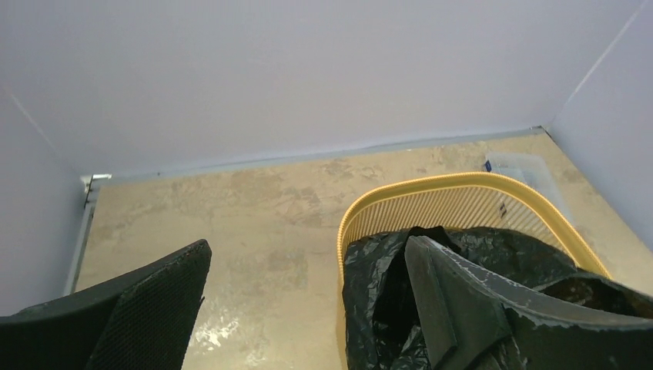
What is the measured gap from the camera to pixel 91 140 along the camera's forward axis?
64.6 centimetres

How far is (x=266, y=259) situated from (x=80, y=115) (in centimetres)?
43.2

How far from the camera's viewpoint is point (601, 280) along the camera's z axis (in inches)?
10.60

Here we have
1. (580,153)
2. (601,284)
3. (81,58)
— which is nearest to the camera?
(601,284)

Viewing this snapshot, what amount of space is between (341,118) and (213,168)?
1.013ft

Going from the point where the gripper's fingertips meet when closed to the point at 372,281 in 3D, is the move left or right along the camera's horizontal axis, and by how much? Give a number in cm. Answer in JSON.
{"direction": "right", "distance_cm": 3.8}

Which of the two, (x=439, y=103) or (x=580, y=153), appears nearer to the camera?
(x=439, y=103)

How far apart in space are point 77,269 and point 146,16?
0.448 metres

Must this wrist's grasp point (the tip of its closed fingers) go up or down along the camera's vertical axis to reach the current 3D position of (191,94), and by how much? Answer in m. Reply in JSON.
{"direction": "up", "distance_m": 0.200}

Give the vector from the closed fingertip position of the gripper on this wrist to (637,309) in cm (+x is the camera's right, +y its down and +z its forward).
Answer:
(24.9, 7.1, 11.0)

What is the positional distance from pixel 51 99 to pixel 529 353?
29.42 inches

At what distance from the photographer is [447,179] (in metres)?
0.374

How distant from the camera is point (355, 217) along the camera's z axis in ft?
1.153

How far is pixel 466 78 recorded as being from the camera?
0.740 m

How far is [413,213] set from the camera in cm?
40.8

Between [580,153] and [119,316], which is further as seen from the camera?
[580,153]

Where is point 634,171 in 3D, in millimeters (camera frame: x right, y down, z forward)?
(681, -37, 736)

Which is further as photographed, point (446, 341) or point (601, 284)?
point (601, 284)

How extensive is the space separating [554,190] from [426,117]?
1.061 ft

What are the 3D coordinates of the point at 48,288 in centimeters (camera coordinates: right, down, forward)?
(-48.2, 17.1, 55.6)

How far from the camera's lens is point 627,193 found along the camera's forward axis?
75.3cm

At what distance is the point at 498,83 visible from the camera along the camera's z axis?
77.6cm

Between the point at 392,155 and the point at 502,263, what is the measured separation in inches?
19.13

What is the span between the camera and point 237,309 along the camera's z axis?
0.556 m

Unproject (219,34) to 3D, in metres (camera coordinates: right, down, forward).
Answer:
(-0.188, -0.257, 0.550)

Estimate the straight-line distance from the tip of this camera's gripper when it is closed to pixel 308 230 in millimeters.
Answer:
516

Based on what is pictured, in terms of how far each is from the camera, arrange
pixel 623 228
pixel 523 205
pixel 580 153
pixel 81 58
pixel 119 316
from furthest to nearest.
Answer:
pixel 580 153 → pixel 623 228 → pixel 81 58 → pixel 523 205 → pixel 119 316
